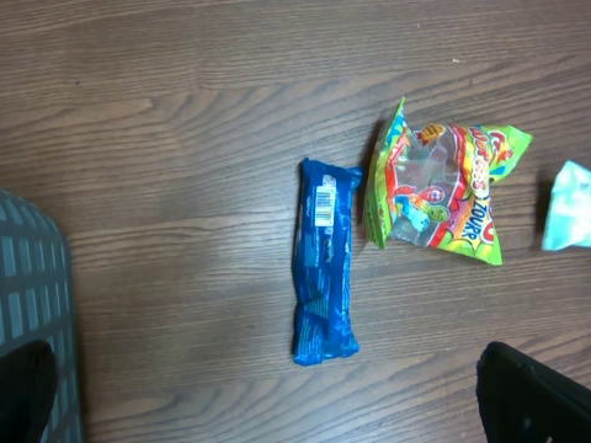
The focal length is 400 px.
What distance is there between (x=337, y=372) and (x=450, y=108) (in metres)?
0.29

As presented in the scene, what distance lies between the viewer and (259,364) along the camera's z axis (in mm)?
377

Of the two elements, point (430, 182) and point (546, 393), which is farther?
point (430, 182)

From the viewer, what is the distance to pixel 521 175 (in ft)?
1.40

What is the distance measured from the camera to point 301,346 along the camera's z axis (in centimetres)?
36.5

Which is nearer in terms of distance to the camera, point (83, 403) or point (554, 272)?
point (83, 403)

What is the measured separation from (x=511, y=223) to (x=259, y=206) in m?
0.26

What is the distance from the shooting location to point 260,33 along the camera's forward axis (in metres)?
0.40

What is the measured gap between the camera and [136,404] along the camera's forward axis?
0.36m

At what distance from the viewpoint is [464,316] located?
0.41 metres

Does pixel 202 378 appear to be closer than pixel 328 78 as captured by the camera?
Yes

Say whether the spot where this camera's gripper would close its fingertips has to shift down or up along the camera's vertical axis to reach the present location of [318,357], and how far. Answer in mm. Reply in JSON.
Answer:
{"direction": "down", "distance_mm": 90}

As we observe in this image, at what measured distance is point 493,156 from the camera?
1.259ft

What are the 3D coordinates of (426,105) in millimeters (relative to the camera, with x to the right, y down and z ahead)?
(132, -118, 417)

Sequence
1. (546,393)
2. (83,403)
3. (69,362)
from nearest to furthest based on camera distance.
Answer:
1. (546,393)
2. (69,362)
3. (83,403)

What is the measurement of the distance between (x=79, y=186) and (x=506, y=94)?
1.439 ft

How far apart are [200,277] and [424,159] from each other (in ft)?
0.77

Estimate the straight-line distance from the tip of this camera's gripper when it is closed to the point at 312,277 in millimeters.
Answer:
268

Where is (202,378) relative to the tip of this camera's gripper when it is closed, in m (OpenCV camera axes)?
(-0.079, 0.114, 0.274)

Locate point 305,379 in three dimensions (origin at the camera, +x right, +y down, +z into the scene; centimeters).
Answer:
(0.9, 15.1, 38.3)

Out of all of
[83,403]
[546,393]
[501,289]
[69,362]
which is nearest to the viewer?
[546,393]

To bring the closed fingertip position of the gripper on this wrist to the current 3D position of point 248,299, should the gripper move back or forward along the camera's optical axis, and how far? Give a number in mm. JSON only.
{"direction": "forward", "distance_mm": 285}

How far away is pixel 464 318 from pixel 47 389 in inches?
15.71

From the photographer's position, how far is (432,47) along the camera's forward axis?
422 mm

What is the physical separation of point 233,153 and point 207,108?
0.166ft

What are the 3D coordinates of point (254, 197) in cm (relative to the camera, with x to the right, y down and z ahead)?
(-4.1, -2.3, 38.6)

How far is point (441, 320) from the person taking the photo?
405mm
